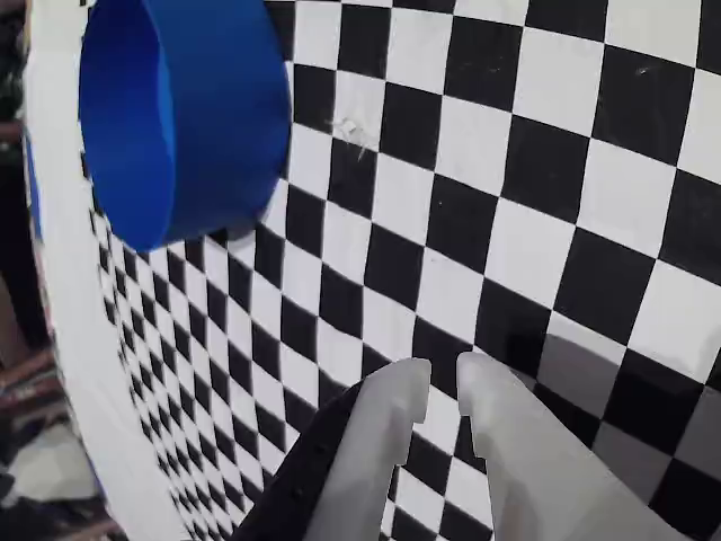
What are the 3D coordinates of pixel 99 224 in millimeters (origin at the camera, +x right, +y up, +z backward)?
(-202, 28, -361)

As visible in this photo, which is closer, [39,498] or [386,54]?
[386,54]

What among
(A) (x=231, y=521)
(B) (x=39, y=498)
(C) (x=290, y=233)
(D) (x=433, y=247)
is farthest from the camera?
(B) (x=39, y=498)

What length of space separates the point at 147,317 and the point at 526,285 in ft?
0.85

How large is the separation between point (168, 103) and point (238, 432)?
15.5cm

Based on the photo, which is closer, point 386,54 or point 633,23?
point 633,23

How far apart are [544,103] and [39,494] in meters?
1.44

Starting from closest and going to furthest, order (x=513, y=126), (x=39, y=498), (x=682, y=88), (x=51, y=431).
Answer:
1. (x=682, y=88)
2. (x=513, y=126)
3. (x=39, y=498)
4. (x=51, y=431)

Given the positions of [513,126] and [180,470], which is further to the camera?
[180,470]

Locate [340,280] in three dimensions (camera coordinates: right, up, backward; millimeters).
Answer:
(-20, -4, -189)

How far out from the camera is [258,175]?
19.1cm

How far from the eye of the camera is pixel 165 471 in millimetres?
402

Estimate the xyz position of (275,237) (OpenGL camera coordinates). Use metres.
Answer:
(-0.045, 0.010, -0.209)

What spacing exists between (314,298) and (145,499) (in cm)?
41.1

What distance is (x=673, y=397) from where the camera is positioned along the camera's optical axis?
0.400 ft

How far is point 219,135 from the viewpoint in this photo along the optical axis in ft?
0.56

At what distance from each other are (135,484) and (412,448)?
1.405 feet

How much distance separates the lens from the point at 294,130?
188mm

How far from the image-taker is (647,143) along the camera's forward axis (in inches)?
4.44

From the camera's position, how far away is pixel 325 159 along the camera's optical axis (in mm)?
181

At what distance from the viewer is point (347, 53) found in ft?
0.54

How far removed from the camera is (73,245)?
42.5 centimetres
